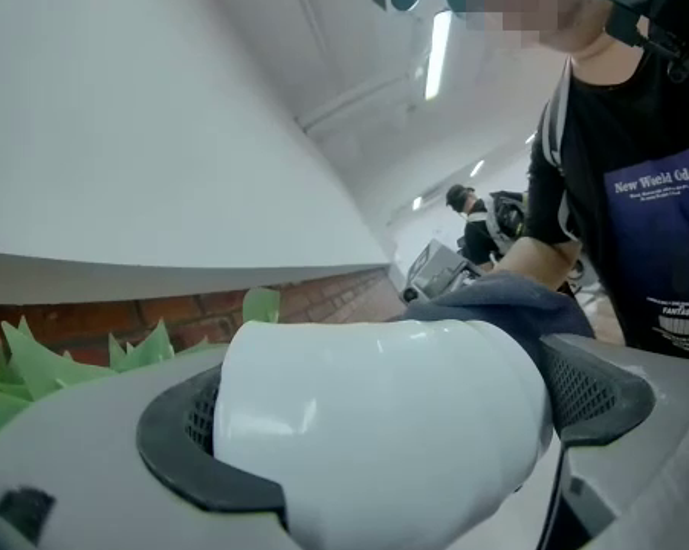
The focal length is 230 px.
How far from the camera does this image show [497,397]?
5.4 centimetres

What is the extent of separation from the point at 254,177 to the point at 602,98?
0.682 meters

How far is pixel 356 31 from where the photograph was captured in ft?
4.381

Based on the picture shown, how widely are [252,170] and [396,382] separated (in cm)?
65.5

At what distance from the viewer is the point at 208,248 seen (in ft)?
1.041

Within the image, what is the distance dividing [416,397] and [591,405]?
0.162 feet

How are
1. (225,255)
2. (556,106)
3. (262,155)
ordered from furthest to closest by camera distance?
(262,155) → (225,255) → (556,106)

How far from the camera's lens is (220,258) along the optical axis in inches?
13.01

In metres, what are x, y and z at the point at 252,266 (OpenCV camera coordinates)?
(-0.154, -0.011, 0.398)

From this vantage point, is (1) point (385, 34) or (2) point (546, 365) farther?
(1) point (385, 34)

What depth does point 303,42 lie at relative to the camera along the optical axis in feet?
4.353

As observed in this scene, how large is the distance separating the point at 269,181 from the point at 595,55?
750mm

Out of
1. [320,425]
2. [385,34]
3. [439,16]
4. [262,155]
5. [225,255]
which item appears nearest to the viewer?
[320,425]

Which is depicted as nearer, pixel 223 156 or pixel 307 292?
pixel 223 156

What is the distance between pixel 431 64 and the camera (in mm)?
1659

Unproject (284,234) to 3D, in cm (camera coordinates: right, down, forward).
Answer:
(-14.8, -9.5, 57.5)

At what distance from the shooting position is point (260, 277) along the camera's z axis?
1.610 ft

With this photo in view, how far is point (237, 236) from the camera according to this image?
39.6 cm

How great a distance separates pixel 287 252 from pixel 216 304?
18.5cm

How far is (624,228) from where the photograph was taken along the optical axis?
12.0 centimetres

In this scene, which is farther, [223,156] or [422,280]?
[223,156]

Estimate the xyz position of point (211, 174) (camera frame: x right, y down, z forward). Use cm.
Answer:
(-25.3, -17.0, 39.5)

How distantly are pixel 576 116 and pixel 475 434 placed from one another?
0.317 m
